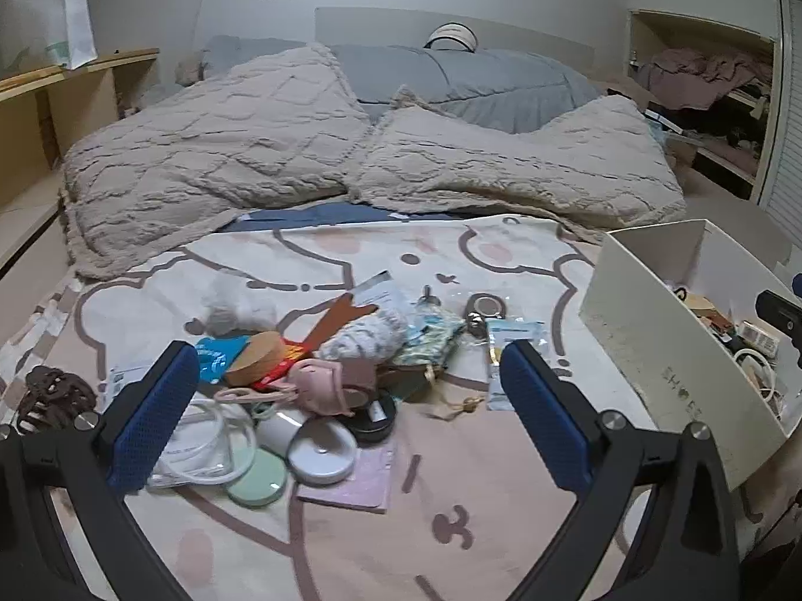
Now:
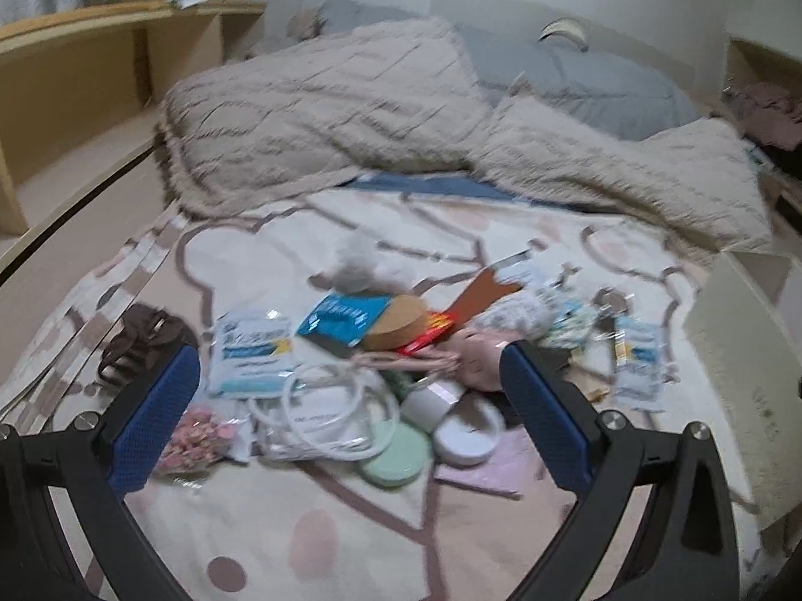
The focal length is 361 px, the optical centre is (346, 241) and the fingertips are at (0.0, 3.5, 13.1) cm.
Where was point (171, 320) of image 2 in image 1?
[65, 378]
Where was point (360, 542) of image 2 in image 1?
[235, 556]
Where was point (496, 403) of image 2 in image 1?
[346, 425]
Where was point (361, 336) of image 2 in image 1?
[220, 375]
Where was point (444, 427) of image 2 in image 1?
[296, 450]
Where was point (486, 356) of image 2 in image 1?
[314, 385]
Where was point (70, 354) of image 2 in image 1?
out of view
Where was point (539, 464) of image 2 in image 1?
[403, 478]
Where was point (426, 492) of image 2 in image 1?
[290, 510]
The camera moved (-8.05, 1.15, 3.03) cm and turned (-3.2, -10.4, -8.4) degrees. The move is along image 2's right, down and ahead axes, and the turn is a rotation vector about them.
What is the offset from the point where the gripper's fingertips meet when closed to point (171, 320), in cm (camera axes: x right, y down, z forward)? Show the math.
Same point in image 1: (65, 378)
Lens distortion: too large to triangulate
Depth by eye ≈ 23.0 cm
Right of the camera ≈ -12.4 cm
Down from the camera ≈ 5.6 cm
Offset = (right, down, depth) - fingertips = (-12.4, 5.6, 23.0) - (0.0, 3.5, 13.1) = (-12.4, 2.1, 9.9) cm
Between the fingers? no
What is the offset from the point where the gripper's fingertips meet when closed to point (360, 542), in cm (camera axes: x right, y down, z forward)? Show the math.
Same point in image 1: (235, 556)
Lens distortion: too large to triangulate
Depth by eye ≈ 15.7 cm
Right of the camera ≈ 0.8 cm
Down from the camera ≈ 17.8 cm
Offset = (right, down, depth) - fingertips = (0.8, 17.8, 15.7) - (0.0, 3.5, 13.1) = (0.8, 14.3, 2.6) cm
Between the fingers? no
